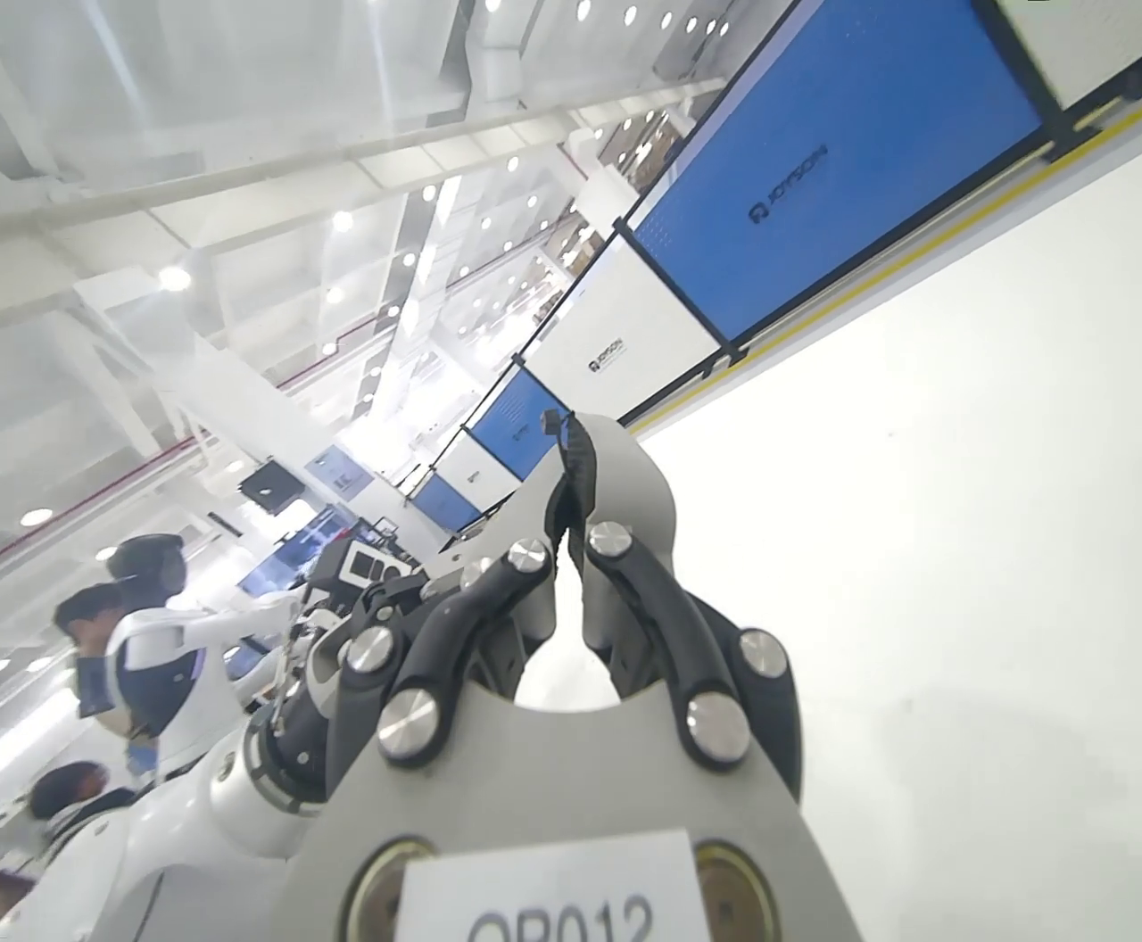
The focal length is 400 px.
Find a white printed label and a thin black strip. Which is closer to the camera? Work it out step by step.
White printed label: at (632, 888), depth ≈ 4.4 cm
Thin black strip: at (735, 351), depth ≈ 222.2 cm
Compare the depths: 4.4 < 222.2
Answer: white printed label
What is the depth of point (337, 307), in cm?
463.0
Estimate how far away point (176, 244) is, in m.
2.830
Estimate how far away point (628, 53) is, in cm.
509.0
